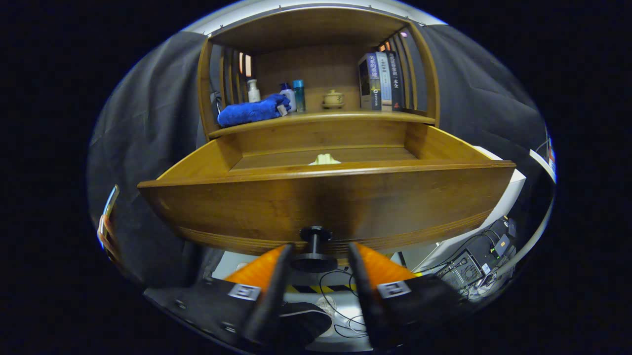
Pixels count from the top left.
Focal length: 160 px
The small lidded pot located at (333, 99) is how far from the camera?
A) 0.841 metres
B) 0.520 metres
B

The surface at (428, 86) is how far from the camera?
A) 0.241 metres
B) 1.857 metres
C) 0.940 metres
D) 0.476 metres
A

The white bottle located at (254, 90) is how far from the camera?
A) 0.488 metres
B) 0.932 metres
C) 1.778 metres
A

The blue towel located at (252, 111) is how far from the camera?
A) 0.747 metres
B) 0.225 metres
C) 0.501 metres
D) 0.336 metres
D

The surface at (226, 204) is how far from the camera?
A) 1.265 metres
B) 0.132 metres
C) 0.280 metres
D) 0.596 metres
B

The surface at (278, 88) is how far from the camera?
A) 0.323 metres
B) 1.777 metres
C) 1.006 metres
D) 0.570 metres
D

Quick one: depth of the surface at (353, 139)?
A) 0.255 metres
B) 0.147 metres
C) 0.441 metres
C

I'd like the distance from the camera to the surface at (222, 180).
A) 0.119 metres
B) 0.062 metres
A

